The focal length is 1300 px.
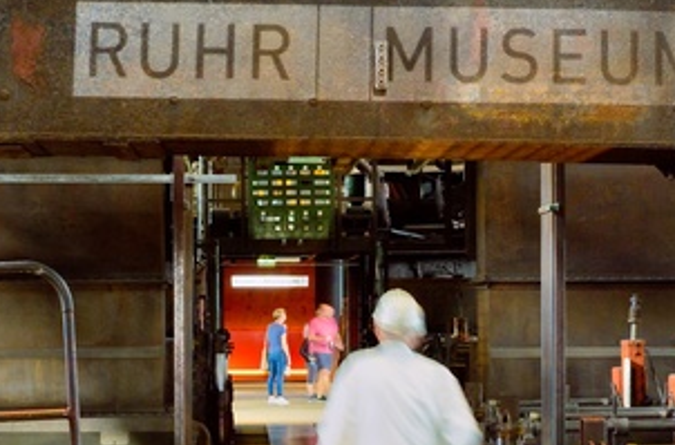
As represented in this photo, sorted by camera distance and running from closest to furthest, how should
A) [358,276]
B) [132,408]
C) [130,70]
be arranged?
[130,70] < [132,408] < [358,276]

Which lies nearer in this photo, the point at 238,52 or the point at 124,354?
the point at 238,52

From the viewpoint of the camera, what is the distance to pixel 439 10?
16.0ft

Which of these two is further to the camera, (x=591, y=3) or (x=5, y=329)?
(x=5, y=329)

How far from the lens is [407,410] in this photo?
18.5 ft

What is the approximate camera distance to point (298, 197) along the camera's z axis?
17.7 metres

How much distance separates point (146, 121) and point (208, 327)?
1276 cm

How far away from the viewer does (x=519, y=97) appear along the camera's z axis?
4.86 m

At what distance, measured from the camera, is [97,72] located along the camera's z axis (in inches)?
188

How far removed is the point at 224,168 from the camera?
1951 cm

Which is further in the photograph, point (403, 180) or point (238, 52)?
point (403, 180)

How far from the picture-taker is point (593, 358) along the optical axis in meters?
14.0

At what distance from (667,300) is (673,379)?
320 cm

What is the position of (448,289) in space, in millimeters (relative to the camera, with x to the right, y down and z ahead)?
(1425, 867, 16774)

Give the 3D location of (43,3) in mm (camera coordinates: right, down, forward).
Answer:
(-1061, -786, 4769)

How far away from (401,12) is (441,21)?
151 mm

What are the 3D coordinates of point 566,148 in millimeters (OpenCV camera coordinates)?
(869, -277, 4994)

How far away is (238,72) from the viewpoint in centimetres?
483

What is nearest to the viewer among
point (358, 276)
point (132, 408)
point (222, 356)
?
point (132, 408)

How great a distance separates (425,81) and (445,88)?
8 cm

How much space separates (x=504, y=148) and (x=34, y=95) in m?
1.76

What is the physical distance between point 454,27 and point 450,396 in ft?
5.56

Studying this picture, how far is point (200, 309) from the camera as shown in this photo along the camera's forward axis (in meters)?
16.8
